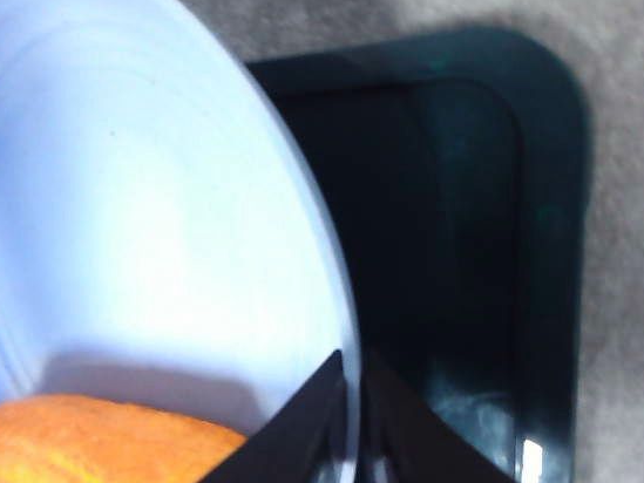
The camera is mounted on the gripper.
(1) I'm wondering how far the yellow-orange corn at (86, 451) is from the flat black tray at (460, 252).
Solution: approx. 11.0cm
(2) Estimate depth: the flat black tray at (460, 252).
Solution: approx. 12.2cm
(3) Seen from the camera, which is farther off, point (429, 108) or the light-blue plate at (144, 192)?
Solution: the light-blue plate at (144, 192)
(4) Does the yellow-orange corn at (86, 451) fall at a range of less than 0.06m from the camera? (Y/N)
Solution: N
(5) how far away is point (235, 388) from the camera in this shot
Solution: approx. 14.8cm
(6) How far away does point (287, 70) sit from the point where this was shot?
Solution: approx. 14.2cm
